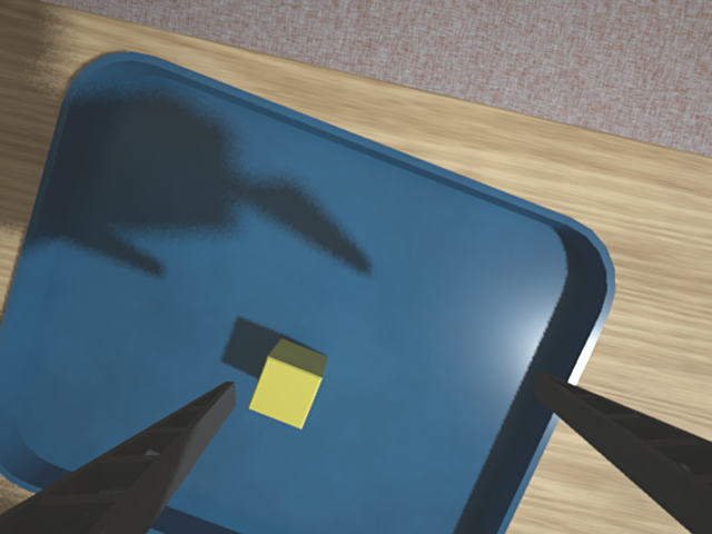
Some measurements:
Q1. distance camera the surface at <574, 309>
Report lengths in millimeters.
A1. 185 millimeters

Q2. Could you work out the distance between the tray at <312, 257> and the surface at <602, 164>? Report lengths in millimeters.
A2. 172 millimeters

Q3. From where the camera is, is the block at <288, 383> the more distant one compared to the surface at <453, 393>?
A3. no

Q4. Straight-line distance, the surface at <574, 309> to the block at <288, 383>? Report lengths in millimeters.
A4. 166 millimeters

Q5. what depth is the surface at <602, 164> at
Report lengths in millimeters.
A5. 180 millimeters

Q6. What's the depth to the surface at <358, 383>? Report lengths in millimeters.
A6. 192 millimeters

